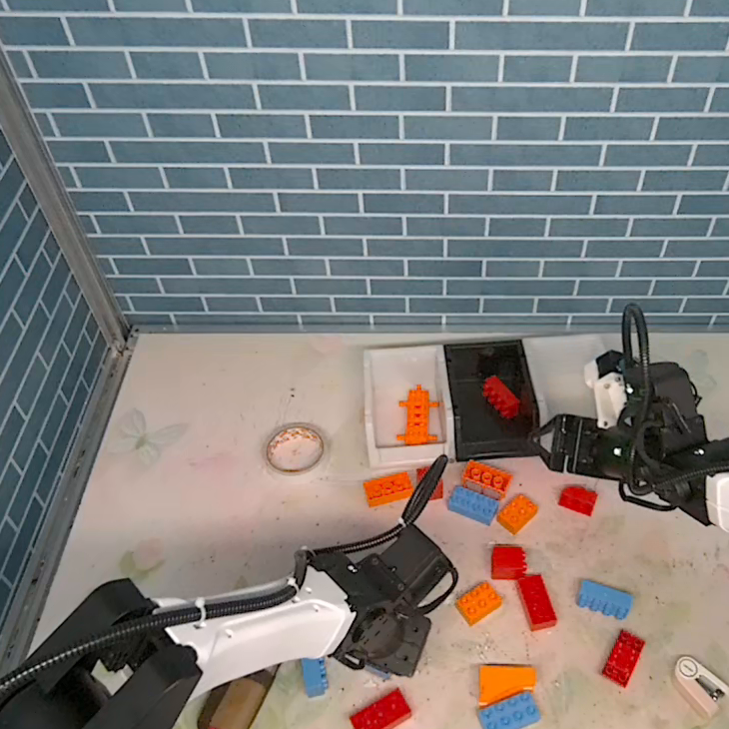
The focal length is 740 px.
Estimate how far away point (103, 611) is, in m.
0.47
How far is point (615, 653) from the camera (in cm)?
87.5
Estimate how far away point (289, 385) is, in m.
1.16
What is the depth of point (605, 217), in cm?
109.8
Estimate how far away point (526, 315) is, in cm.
125.7
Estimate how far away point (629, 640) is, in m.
0.90
